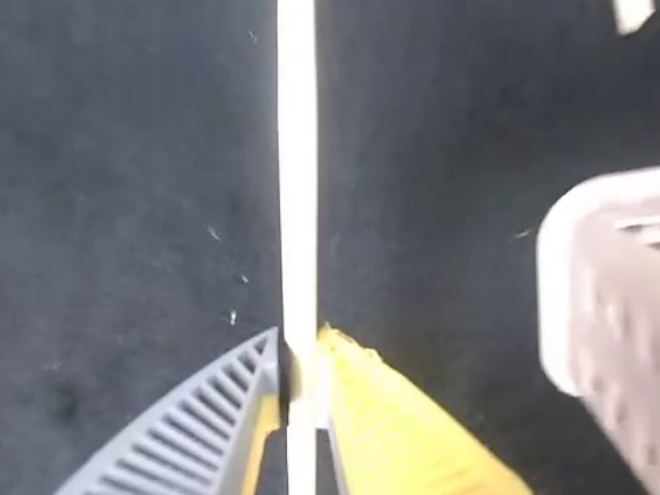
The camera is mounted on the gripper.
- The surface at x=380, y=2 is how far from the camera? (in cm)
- 16.6 cm
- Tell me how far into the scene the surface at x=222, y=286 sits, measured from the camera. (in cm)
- 19.2 cm
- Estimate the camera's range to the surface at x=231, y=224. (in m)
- 0.186 m
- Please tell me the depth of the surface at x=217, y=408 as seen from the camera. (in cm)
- 10.5 cm
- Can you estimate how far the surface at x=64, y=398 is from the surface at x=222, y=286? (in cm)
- 6.7 cm
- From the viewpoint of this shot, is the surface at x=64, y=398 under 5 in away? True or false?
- false
